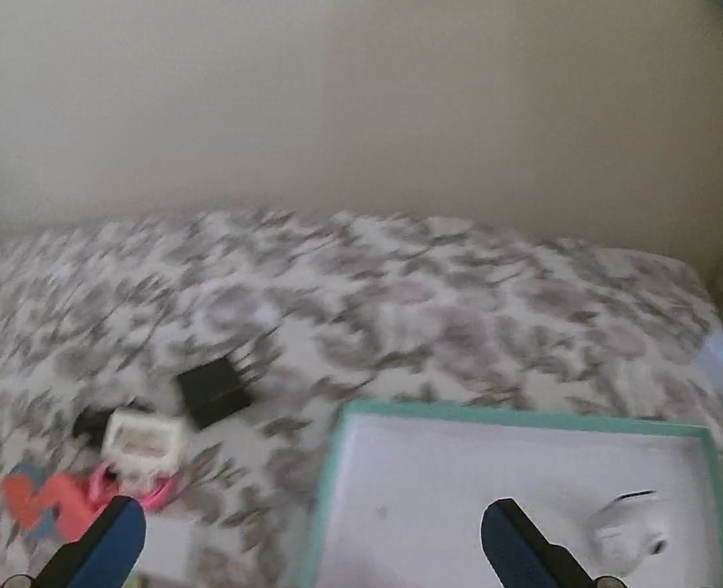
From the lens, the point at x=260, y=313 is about 0.364m away.
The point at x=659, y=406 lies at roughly 0.268m from the camera.
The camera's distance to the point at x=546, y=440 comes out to 0.250m.
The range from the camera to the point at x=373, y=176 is 0.515m.
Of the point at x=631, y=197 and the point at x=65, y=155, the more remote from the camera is the point at x=65, y=155.
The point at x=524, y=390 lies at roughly 0.291m from the camera.
